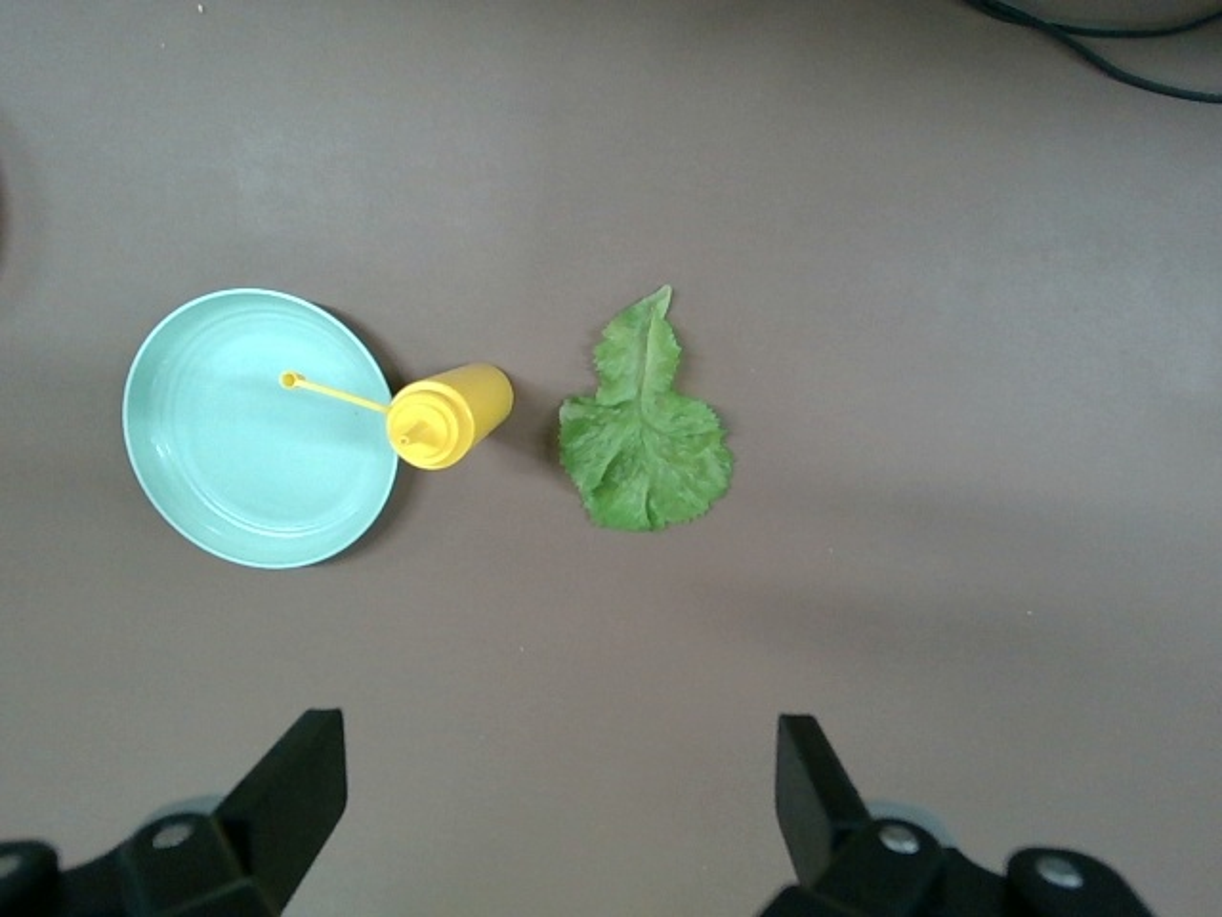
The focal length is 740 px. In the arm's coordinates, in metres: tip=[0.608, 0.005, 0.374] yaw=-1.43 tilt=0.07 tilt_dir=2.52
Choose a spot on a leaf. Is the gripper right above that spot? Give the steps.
Leaf: at (646, 459)
Going straight down, the gripper lands at: (621, 459)
Gap right in the image ≈ 0.018 m
Gap up in the image ≈ 0.000 m
Image right, in the arm's axes = (cos(yaw), sin(yaw)) = (cos(-1.43), sin(-1.43)) = (0.140, -0.990)
Image up, in the arm's axes = (-sin(yaw), cos(yaw)) = (0.990, 0.140)
Move = gap right * image right + gap up * image up = 0.018 * (0.140, -0.990) + 0.000 * (0.990, 0.140) = (0.003, -0.018) m
Target = tip + move = (0.608, 0.005) + (0.003, -0.018) = (0.611, -0.013) m
Distance to move = sqrt(0.003^2 + (-0.018)^2) = 0.018 m
Lined up (within 0.02 m)? 0.018 < 0.02, so yes
